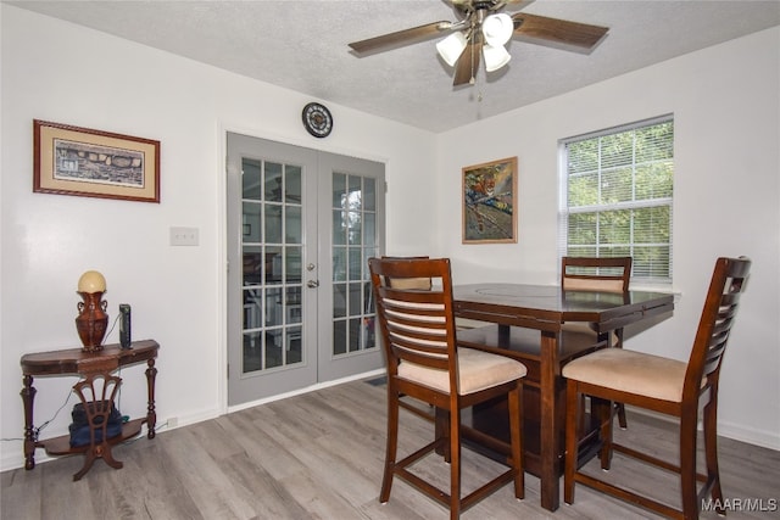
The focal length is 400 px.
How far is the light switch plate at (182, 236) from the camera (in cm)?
273.5
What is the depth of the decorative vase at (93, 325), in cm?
220.5
